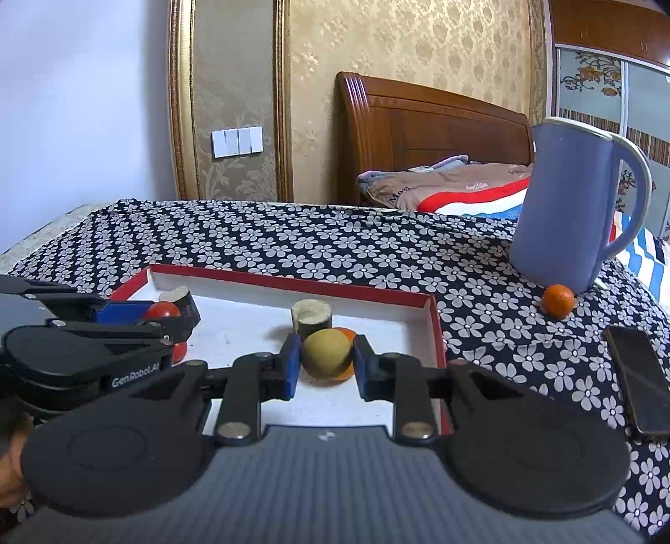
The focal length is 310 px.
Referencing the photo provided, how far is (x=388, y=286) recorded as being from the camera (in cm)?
35.8

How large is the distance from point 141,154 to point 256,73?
472 mm

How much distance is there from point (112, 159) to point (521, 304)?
3.739 feet

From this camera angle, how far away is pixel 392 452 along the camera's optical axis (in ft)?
0.168

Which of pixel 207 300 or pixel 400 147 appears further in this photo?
pixel 400 147

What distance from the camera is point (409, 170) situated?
1264mm

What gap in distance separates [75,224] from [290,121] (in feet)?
2.553

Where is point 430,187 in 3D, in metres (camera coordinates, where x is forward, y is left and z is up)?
(1.030, -0.365, 0.274)

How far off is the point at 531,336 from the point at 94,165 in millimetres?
1176

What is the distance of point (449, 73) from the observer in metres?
1.375

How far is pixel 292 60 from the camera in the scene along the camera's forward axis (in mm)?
962

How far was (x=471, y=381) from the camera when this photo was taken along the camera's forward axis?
7.4 centimetres

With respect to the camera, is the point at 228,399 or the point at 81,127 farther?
the point at 81,127

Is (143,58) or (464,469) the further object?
(143,58)

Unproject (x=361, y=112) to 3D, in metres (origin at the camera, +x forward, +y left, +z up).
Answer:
(1.104, -0.137, 0.593)

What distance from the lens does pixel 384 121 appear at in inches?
46.15

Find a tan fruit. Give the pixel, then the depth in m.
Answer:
[327,354], 0.130 m

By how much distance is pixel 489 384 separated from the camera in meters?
0.073
